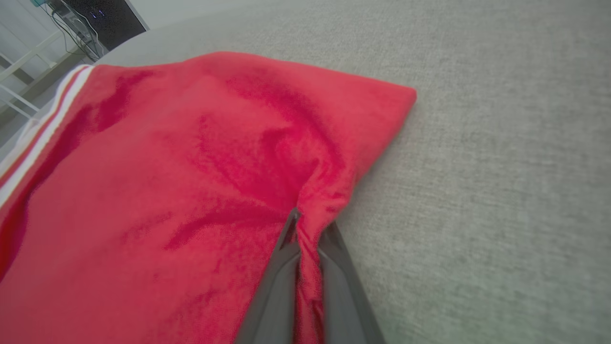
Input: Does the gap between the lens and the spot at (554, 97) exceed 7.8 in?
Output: nope
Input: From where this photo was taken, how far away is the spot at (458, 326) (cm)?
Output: 6.3
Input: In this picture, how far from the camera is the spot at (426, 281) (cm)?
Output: 7.1
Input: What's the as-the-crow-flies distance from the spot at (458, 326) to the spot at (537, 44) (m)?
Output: 0.130
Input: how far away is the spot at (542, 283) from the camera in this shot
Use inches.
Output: 2.4
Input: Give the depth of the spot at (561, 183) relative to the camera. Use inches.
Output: 2.8
